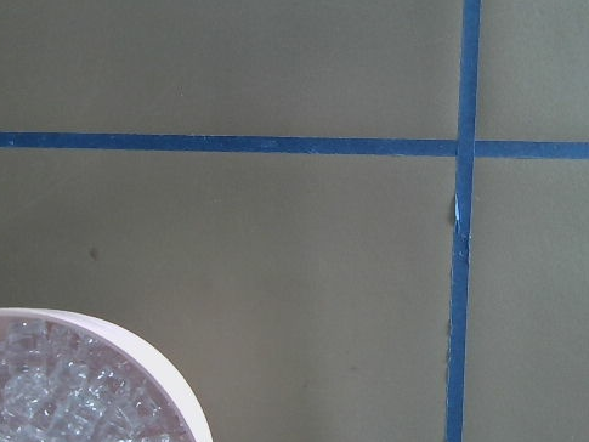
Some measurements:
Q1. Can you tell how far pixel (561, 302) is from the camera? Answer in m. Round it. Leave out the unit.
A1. 0.34

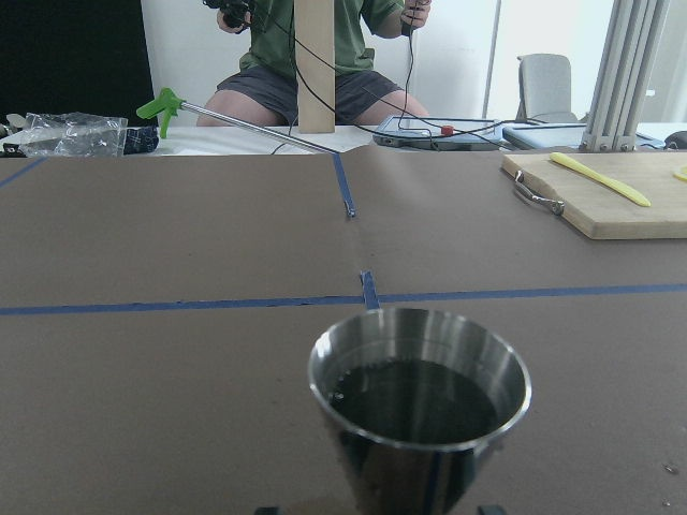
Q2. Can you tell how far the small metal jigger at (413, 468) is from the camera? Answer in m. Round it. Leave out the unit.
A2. 0.10

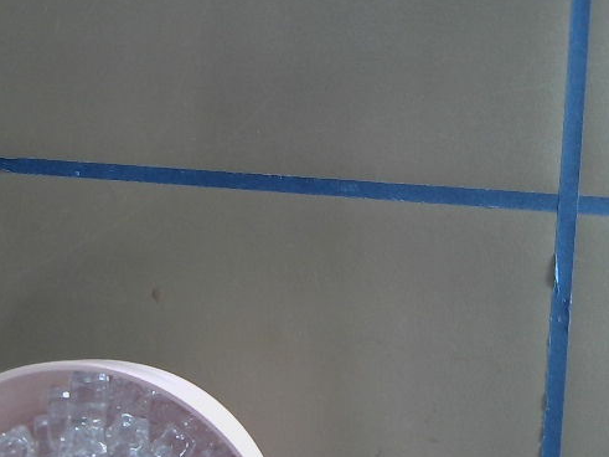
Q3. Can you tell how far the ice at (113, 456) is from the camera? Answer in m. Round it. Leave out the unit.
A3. 0.31

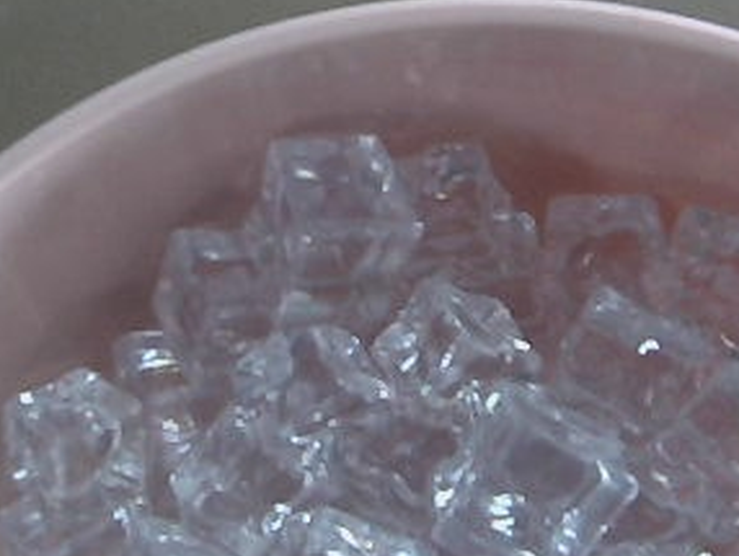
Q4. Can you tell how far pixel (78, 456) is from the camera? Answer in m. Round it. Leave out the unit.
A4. 0.21

